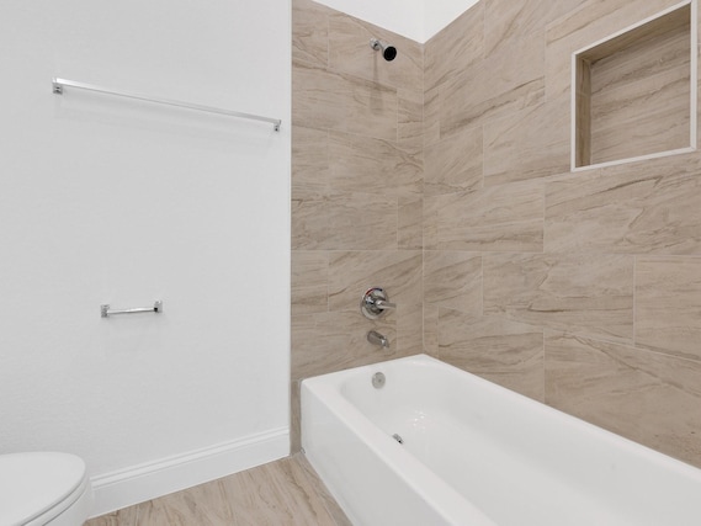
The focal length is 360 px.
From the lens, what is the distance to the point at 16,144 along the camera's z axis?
1.25 metres

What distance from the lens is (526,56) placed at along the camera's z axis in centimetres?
146

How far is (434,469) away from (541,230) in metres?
1.10

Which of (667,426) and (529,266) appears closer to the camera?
(667,426)

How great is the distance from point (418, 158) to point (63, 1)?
161 cm

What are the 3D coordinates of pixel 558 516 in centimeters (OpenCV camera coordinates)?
(70, 85, 117)

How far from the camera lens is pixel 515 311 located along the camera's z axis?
1.54 metres

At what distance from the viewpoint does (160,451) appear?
59.2 inches

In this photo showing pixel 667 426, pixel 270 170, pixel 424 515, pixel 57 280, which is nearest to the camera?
pixel 424 515

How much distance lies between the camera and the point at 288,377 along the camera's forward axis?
175 centimetres

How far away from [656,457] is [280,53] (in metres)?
2.09

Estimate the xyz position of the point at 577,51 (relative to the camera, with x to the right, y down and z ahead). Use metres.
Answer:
(0.84, -0.78, 1.28)

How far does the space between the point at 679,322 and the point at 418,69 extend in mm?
1735

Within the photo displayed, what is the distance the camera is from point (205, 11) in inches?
60.0

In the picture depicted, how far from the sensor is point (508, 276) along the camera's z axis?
61.6 inches

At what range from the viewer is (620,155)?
124 centimetres

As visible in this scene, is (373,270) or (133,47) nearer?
(133,47)

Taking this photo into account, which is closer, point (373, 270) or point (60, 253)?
point (60, 253)

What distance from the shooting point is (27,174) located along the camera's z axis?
49.7 inches

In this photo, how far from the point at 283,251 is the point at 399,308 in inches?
29.1

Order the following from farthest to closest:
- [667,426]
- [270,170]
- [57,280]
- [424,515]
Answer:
[270,170] → [57,280] → [667,426] → [424,515]

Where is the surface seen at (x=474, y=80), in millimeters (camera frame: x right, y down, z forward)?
(606, -884, 1709)

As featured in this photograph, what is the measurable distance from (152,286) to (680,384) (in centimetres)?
186
